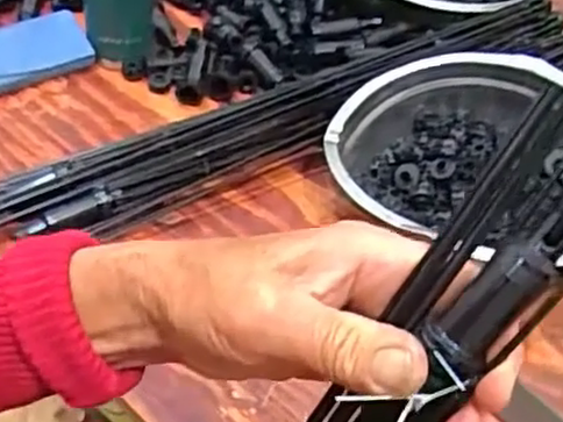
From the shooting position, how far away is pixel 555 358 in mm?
524

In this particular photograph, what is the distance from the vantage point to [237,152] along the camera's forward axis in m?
0.61

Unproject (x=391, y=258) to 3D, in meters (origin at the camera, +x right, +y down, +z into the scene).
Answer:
(0.037, 0.017, 0.271)

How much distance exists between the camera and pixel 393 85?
0.62 m

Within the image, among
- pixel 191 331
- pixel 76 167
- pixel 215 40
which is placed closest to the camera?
pixel 191 331

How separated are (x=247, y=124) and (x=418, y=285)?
0.37 m

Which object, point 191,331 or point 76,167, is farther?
point 76,167

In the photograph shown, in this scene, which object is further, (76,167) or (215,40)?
(215,40)

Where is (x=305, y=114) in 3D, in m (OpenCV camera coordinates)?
(0.018, -0.075, 0.631)

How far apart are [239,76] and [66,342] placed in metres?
0.44

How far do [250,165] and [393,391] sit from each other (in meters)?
0.37

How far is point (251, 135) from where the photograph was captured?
2.020 feet

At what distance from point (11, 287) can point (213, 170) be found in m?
0.30

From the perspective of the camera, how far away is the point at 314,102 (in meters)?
0.64

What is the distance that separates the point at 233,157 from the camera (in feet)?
1.98

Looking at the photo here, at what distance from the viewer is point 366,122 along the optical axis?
622 mm

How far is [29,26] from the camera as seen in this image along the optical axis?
700 millimetres

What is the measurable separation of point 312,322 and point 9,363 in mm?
138

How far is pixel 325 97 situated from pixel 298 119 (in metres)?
0.03

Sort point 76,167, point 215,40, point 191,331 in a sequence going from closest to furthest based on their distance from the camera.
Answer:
point 191,331
point 76,167
point 215,40

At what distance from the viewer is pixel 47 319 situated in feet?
1.00

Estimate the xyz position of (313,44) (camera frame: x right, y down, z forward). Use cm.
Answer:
(2.8, -14.8, 73.0)
